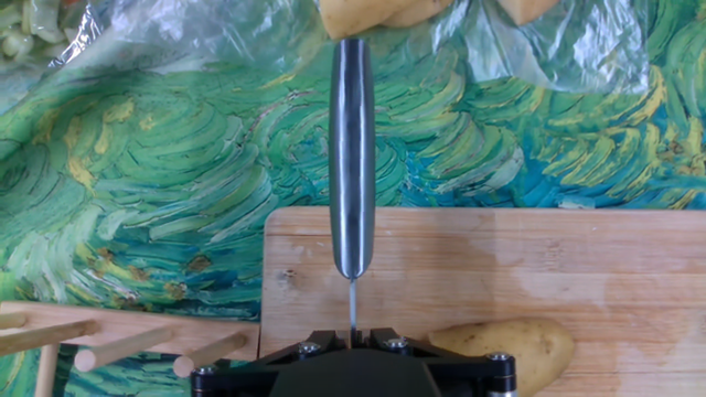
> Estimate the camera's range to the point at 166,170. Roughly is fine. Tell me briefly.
About 320 millimetres from the camera.
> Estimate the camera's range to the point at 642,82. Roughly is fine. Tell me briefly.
About 331 millimetres from the camera.
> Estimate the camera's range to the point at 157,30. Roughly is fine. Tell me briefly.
About 301 millimetres from the camera.
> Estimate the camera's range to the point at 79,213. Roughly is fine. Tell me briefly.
About 316 millimetres from the camera.
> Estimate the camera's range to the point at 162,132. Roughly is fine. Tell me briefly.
About 324 millimetres from the camera.
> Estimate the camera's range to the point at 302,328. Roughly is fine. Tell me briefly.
About 293 millimetres from the camera.
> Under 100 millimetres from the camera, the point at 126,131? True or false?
false
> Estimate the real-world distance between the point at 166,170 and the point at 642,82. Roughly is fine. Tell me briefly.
Around 317 millimetres, point to point.
